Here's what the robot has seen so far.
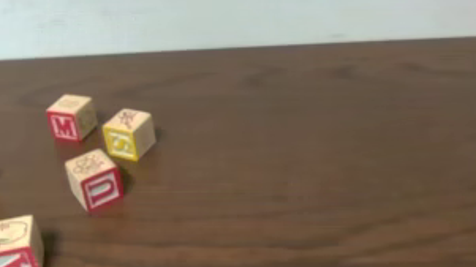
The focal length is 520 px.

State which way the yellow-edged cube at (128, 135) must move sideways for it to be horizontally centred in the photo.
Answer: right
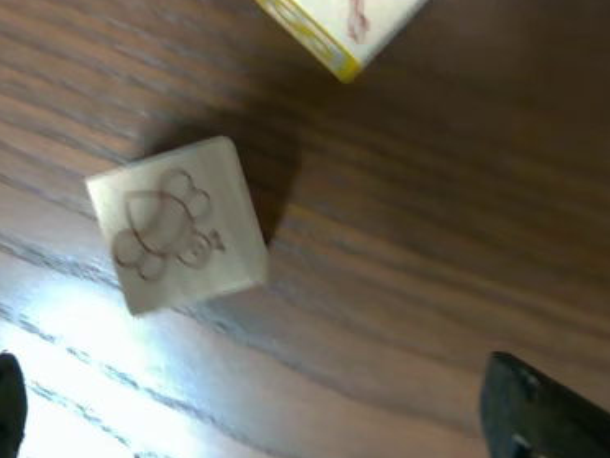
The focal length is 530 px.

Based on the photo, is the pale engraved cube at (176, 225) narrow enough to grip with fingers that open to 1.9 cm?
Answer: No
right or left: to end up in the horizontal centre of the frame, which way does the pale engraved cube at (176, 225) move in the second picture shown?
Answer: right
